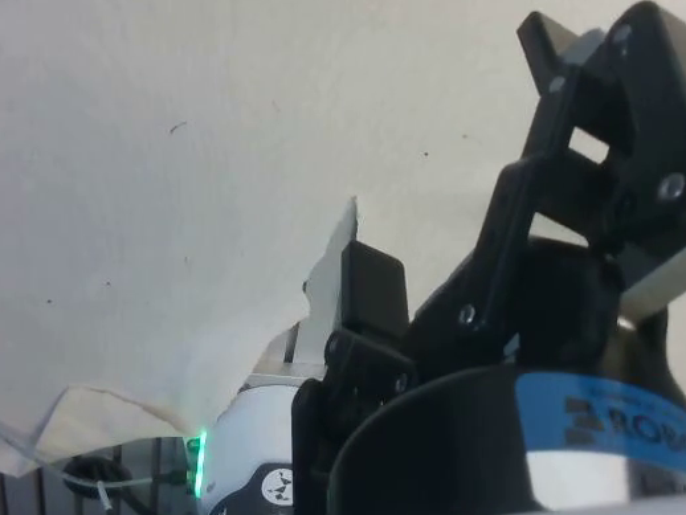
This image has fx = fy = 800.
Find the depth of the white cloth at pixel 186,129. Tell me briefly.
63.1 cm, roughly.
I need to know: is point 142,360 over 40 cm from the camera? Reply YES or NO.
YES
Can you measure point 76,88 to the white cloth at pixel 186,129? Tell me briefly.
Somewhere around 8.5 cm.
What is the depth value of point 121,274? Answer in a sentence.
The depth is 71.2 cm.
